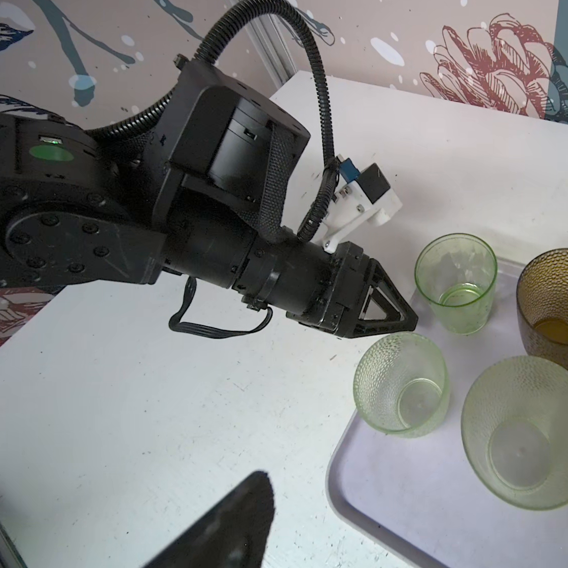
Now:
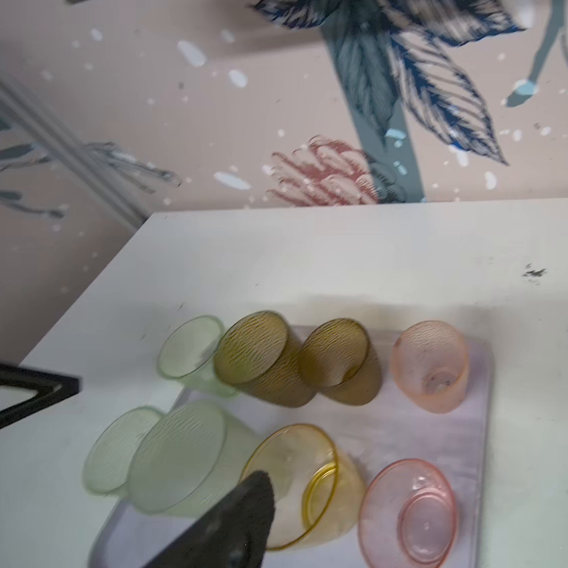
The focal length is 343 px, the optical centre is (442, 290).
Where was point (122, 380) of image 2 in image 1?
hidden
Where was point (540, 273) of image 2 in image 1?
out of view
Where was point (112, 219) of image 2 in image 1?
[262, 68]
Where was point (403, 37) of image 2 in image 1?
out of view
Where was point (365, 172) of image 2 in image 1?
[544, 75]
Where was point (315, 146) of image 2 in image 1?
[496, 28]
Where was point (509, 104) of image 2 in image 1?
out of view
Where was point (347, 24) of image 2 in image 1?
out of view
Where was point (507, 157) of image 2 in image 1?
out of view
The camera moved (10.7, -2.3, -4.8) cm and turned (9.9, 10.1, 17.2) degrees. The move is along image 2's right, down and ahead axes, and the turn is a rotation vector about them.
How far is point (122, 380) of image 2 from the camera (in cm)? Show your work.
In image 1: hidden, so can't triangulate
Estimated depth ≈ 47.4 cm
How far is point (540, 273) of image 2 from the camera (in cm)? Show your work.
In image 1: out of view, so can't triangulate
Estimated depth ≈ 44.9 cm
